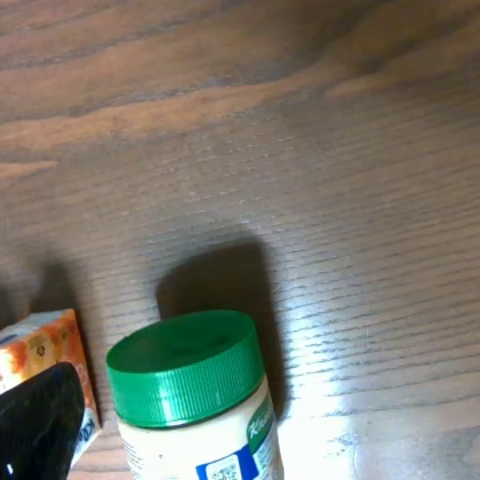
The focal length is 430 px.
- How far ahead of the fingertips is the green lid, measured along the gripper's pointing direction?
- 0.05m
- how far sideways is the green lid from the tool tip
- 0.04m to the left
